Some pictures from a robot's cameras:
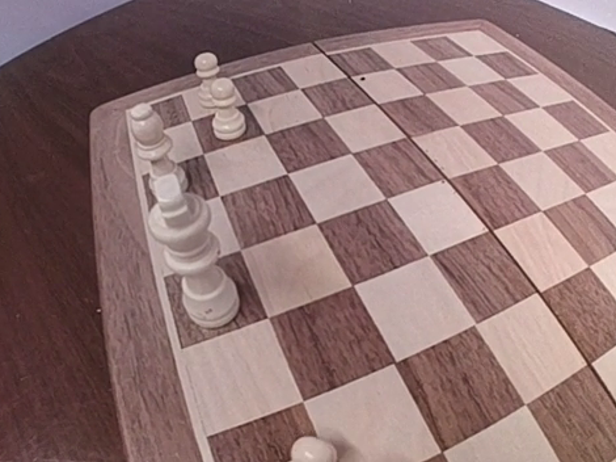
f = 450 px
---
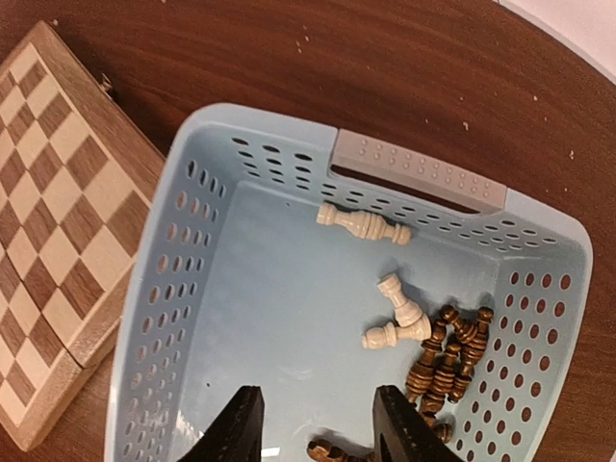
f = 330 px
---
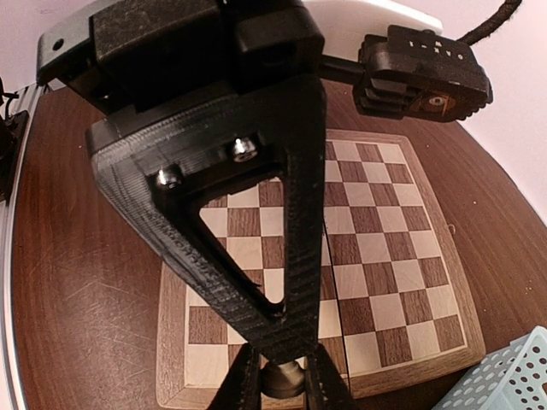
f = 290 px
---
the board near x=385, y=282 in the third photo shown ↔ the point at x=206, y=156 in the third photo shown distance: 21.6 cm
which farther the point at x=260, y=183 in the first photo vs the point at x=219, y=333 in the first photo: the point at x=260, y=183 in the first photo
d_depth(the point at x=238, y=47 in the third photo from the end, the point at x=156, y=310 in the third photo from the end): 18.2 cm
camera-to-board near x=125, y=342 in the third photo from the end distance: 13.6 cm
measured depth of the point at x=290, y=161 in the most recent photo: 7.1 cm
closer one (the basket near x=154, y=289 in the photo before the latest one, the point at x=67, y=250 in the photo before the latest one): the basket near x=154, y=289 in the photo before the latest one
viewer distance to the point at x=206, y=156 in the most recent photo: 6.8 cm
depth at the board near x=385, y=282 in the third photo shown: 23.6 cm
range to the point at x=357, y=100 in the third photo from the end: 21.9 cm
